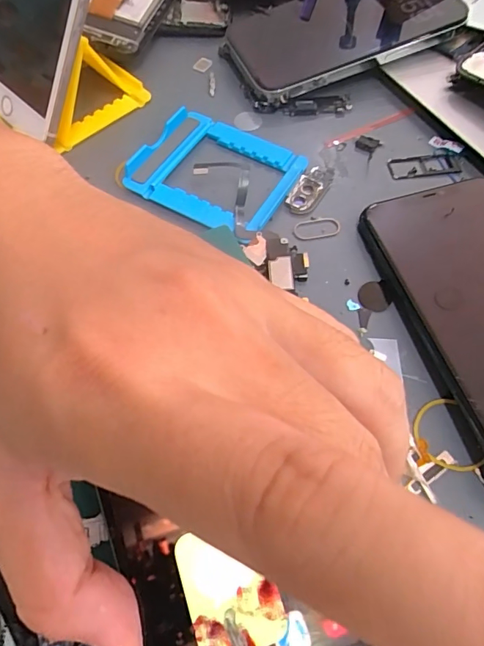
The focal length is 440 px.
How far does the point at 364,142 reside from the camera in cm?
26.1

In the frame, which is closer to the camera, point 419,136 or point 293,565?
point 293,565

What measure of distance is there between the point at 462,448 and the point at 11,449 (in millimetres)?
169

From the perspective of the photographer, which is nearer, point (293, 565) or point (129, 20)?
point (293, 565)

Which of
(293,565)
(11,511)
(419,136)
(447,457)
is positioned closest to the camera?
(293,565)

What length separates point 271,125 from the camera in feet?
0.894

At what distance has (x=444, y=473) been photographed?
17.8 cm

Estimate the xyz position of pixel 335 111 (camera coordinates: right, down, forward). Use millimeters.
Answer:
(58, -130, 274)

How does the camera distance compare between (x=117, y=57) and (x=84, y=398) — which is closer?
(x=84, y=398)

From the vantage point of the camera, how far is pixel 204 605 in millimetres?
131

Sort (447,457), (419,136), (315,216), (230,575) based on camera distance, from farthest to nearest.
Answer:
(419,136), (315,216), (447,457), (230,575)

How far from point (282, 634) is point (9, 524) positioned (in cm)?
8.3

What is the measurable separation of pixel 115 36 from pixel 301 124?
12.9cm

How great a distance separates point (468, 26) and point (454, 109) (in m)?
0.061

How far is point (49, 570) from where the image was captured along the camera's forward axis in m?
0.114

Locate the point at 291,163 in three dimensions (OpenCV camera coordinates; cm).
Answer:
(2.8, -9.0, 25.0)

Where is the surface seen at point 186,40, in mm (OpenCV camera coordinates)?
(-39, -198, 311)

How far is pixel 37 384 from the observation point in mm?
86

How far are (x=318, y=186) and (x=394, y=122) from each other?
0.242ft

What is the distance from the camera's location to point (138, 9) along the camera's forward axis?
0.293m

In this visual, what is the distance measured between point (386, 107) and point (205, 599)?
278 mm

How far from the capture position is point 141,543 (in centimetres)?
13.8

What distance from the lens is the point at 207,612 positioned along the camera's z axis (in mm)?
131
